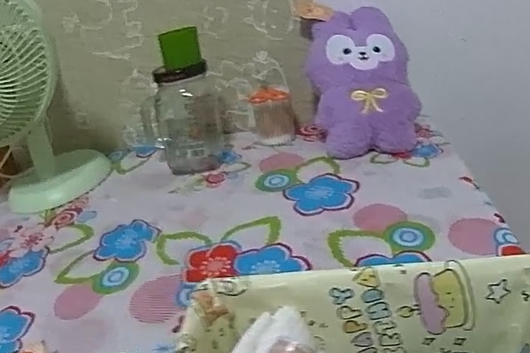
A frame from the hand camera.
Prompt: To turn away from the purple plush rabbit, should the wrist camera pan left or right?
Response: left

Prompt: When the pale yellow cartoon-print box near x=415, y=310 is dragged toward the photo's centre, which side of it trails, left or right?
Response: right

